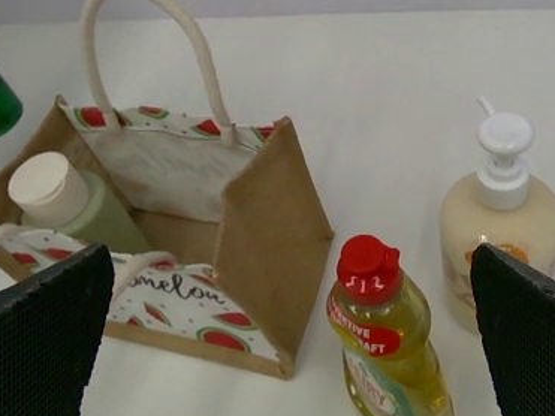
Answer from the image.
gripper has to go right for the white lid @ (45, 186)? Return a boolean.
false
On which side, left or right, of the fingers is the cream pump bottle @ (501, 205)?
Should be right.
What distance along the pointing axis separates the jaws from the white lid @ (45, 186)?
About 18.3 cm.
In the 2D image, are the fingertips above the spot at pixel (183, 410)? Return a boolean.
True.
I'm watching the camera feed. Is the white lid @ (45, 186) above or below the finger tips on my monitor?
The white lid @ (45, 186) appears above the finger tips in the photo.
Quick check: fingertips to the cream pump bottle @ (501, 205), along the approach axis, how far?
12.9 cm from the fingertips.
